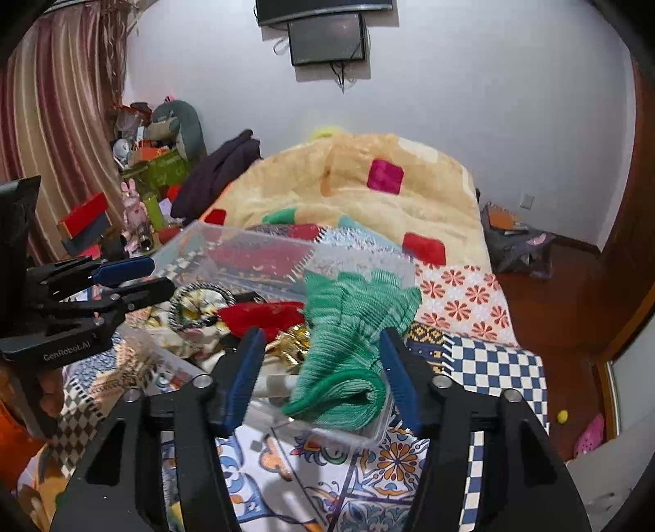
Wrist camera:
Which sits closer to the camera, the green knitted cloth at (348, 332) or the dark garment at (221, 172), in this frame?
Going with the green knitted cloth.
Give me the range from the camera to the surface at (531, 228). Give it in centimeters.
Depth: 94.8 centimeters.
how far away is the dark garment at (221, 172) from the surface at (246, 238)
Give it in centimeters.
Somewhere around 62.6 centimeters.
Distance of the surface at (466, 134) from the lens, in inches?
I'd say 42.3 inches.
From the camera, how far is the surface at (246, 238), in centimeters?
It's roughly 27.1 centimeters from the lens.
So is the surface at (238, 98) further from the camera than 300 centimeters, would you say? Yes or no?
no
